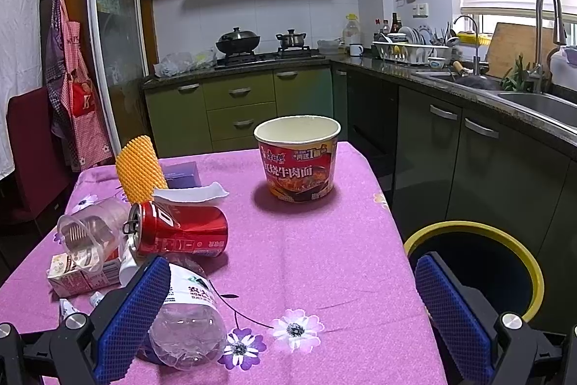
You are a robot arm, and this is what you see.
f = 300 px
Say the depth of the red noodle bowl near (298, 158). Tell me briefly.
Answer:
Around 42.5cm.
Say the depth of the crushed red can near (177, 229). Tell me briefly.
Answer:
Around 30.2cm.
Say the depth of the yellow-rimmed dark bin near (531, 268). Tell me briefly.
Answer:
Around 32.6cm.
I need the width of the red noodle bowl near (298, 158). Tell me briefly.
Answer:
Roughly 11.1cm.
